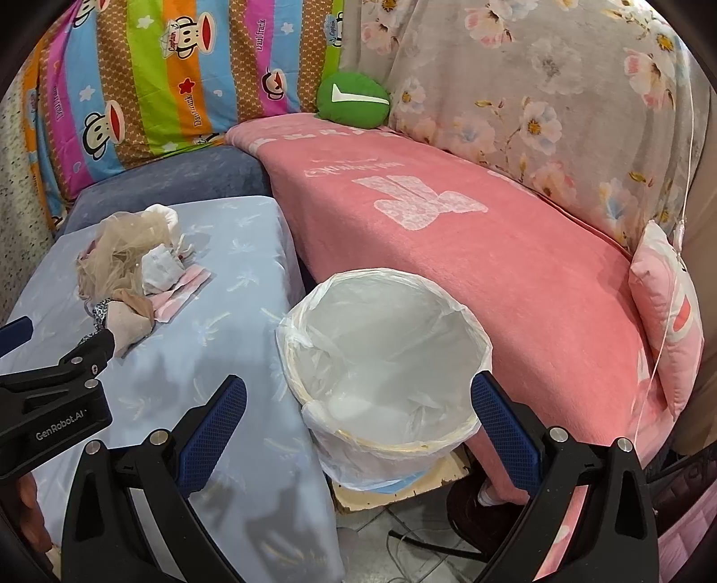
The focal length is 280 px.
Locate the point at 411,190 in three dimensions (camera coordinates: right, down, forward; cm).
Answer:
(11.1, -24.1, 56.1)

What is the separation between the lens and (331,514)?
18.9cm

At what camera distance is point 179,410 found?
21.9 cm

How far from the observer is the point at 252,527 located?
158mm

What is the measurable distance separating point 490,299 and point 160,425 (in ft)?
1.37

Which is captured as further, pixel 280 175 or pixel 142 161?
pixel 142 161

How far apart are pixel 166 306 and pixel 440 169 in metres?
0.76

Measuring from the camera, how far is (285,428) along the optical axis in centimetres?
23.1

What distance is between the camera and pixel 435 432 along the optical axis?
334 mm

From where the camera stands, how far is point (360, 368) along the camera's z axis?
19.54 inches

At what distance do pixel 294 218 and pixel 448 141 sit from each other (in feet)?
2.40

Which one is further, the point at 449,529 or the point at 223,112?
the point at 223,112

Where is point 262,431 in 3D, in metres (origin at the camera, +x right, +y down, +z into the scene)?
(-0.090, 0.119, 0.225)

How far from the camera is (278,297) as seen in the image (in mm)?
350

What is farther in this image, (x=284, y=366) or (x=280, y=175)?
(x=280, y=175)

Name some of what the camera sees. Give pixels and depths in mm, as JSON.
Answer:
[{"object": "blue-covered table", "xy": [251, 287], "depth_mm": 355}, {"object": "pink-blanketed sofa", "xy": [516, 287], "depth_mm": 370}, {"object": "lined bin", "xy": [381, 431], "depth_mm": 460}]

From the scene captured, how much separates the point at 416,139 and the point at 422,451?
1.21 meters

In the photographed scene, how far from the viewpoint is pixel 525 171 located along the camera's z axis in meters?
0.74
